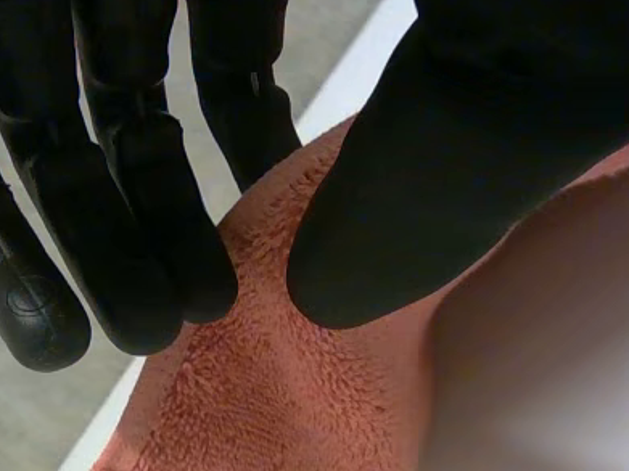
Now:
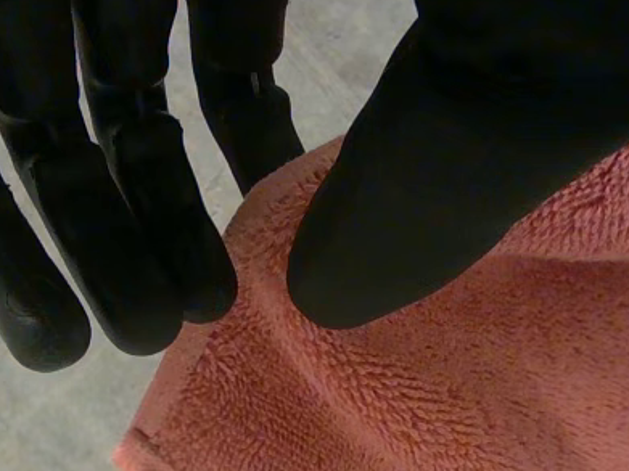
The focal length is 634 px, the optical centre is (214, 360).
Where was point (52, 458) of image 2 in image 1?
out of view
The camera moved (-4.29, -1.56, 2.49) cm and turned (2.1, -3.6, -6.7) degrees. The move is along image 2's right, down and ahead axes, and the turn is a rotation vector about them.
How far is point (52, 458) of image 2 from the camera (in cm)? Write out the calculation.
In image 1: out of view, so can't triangulate
Depth ≈ 65.5 cm
